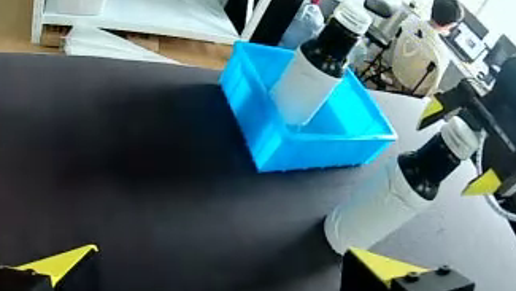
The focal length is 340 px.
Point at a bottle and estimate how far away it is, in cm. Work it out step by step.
Pixel: (319, 65)
Edges: (299, 47), (340, 78)
Size in pixels = sqrt((340 - 299)**2 + (78 - 47)**2) = 51 px
Physical size ~ 5.8 cm
Depth = focal length * physical size / size in pixels = 340 * 5.8 / 51 = 38.7 cm
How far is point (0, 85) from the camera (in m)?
0.323
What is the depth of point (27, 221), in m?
0.246
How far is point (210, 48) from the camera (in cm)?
185.4
